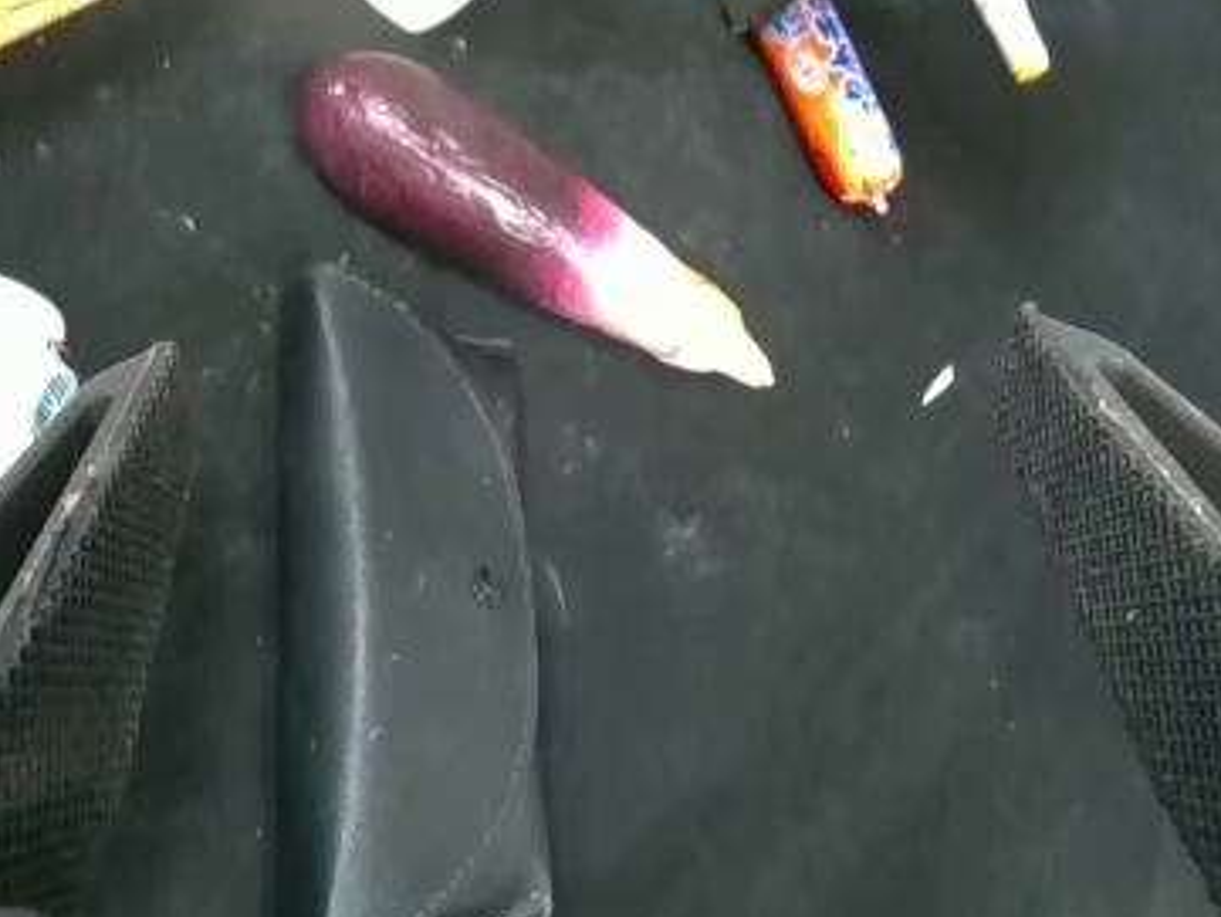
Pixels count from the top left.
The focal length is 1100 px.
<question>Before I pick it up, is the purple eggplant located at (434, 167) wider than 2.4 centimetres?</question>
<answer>yes</answer>
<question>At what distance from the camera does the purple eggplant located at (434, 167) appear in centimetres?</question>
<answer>From where the picture was taken, the purple eggplant located at (434, 167) is about 31.8 centimetres away.</answer>
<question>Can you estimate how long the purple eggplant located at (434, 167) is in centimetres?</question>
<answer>From one end to the other, the purple eggplant located at (434, 167) is roughly 17.6 centimetres.</answer>
